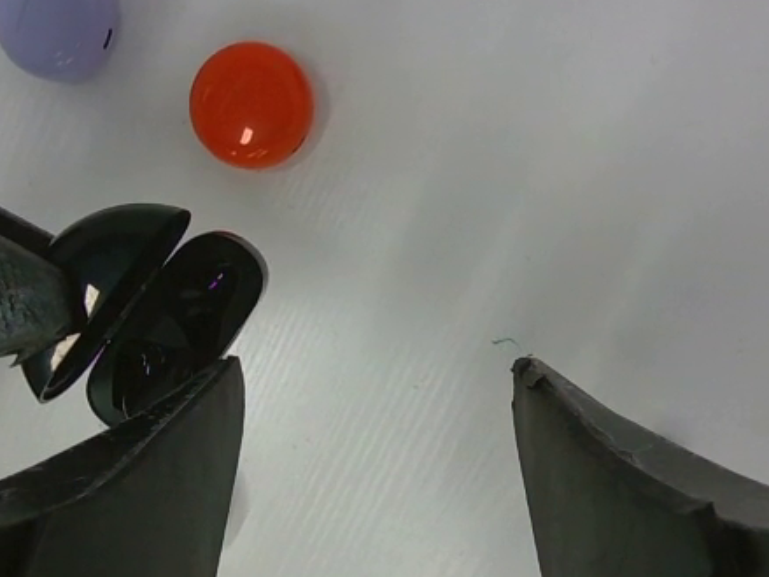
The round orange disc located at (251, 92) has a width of two inches.
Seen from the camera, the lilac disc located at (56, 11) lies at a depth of eleven inches.
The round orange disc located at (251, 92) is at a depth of ten inches.
